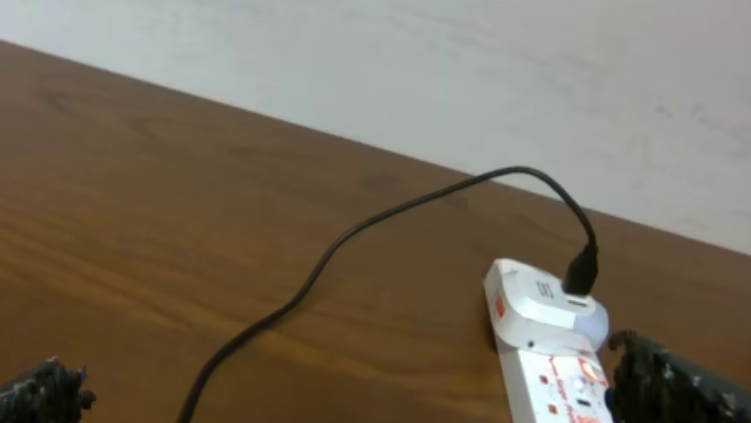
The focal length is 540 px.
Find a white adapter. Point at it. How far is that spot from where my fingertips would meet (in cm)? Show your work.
Where the fingertips would meet: at (328, 403), depth: about 9.5 cm
White adapter: at (551, 324), depth: about 32.8 cm
Ahead = object depth - fingertip depth = 32.8 - 9.5 = 23.3 cm
Right of the fingertips: about 13.6 cm
Down from the fingertips: about 3.8 cm
Distance = sqrt(ahead^2 + right^2 + down^2) = sqrt(23.3^2 + 13.6^2 + 3.8^2) = 27.2 cm
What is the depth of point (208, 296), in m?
0.337
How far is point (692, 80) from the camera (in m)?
0.539
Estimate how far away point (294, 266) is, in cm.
38.0
